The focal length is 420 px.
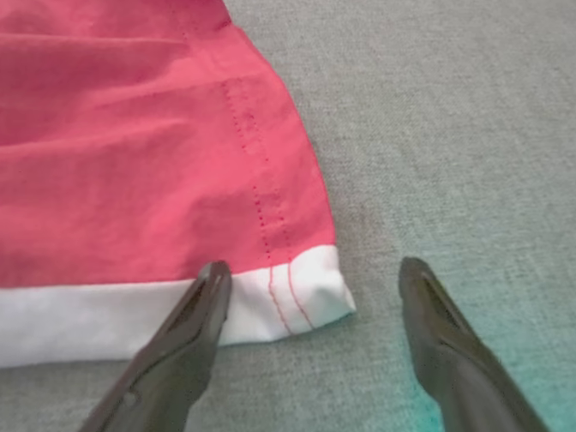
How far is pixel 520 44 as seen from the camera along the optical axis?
0.177 meters

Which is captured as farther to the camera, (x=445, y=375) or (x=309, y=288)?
(x=309, y=288)

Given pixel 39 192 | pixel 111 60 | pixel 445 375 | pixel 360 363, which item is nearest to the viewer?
pixel 445 375

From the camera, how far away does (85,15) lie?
0.154 metres

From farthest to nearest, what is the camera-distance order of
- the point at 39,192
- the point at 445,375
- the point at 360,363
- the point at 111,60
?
the point at 111,60 > the point at 39,192 > the point at 360,363 > the point at 445,375

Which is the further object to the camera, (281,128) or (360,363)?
(281,128)

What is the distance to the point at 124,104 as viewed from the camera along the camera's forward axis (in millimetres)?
135

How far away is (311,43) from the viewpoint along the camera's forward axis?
0.571 feet

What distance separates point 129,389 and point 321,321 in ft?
0.153

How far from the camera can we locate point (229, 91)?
13.7cm

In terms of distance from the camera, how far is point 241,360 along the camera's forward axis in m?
0.098

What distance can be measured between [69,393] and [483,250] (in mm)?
111

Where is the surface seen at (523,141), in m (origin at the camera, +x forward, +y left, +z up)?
(0.140, -0.080, 0.026)

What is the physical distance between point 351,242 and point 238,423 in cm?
5.4

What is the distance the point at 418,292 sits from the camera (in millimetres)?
90

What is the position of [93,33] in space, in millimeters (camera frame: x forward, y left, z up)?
(151, 67, 63)

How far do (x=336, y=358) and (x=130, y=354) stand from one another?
0.049 metres

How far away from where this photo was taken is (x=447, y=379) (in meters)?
0.072

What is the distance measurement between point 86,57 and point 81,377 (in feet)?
0.321

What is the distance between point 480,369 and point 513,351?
0.126ft

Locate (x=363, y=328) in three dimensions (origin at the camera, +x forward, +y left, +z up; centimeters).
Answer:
(10.2, -1.9, -2.8)

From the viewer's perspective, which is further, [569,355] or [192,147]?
[192,147]

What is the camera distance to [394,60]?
0.167 metres
